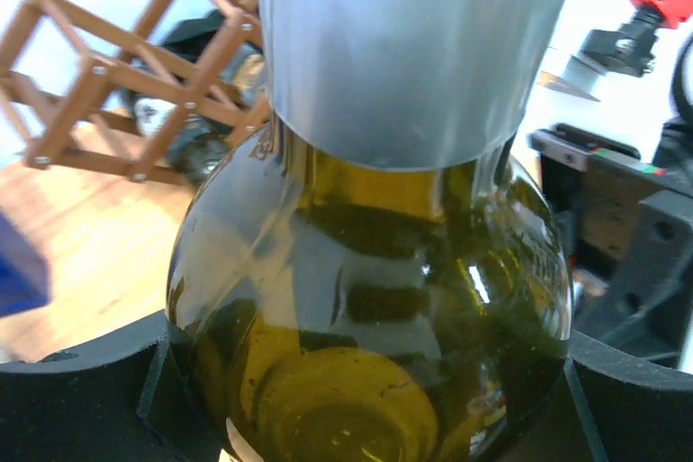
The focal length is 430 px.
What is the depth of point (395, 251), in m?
0.06
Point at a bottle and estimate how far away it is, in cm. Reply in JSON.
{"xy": [372, 295], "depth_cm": 6.3}
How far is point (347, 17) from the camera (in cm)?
4.7
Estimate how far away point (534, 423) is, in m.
0.08
